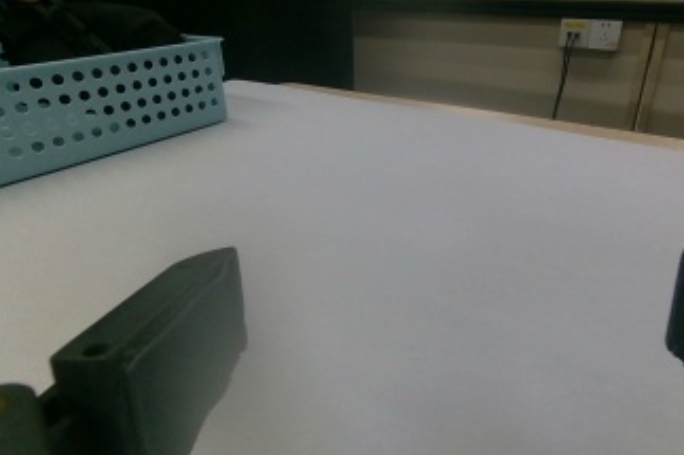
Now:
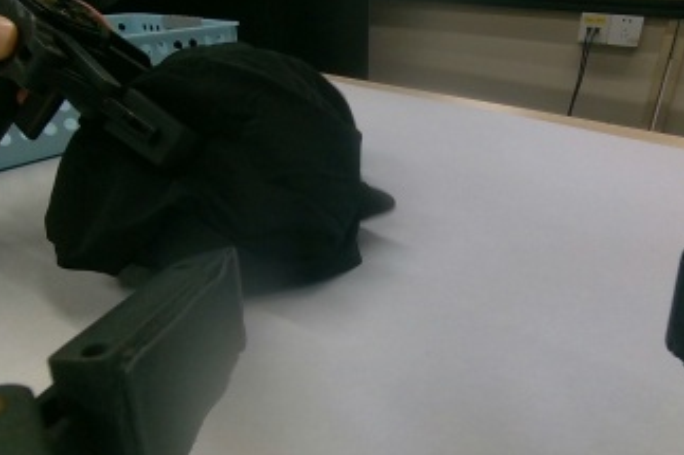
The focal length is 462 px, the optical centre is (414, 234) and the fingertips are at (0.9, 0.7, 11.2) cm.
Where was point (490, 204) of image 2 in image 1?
[477, 206]
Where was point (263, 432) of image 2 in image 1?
[261, 428]
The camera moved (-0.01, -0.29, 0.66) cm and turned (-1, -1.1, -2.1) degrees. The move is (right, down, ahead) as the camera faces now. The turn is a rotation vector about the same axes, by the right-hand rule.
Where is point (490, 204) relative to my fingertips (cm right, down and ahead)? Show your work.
In image 1: (477, 206)
Lens distortion: small
Corrected for the turn = (477, 206) rotated by (1, 1.1, 2.1) degrees = (487, 200)
Shift in y = 200 − 204 = -4 px, too small to triangulate
Estimated depth ≈ 30.3 cm
Right of the camera = (x − centre x) × depth / focal length = (490 − 414) × 30.3 / 462 = 5.0 cm
Down from the camera = (y − centre y) × depth / focal length = (204 − 234) × 30.3 / 462 = -2.0 cm
From the fingertips = (right, down, depth) − fingertips = (5.0, -2.0, 30.3) − (0.9, 0.7, 11.2) = (4.1, -2.7, 19.1) cm
Between the fingers? no
